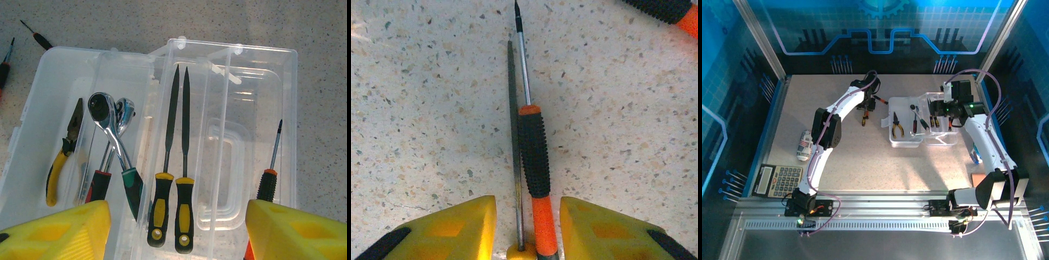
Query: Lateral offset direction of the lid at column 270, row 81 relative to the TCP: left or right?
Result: The lid at column 270, row 81 lies to the gripper's right.
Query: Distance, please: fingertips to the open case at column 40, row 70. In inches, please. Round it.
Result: Distance from the fingertips to the open case at column 40, row 70: 11 in.
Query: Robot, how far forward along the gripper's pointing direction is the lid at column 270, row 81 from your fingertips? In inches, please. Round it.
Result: The forward distance from the fingertips along the gripper's pointing direction to the lid at column 270, row 81 is 10 in.
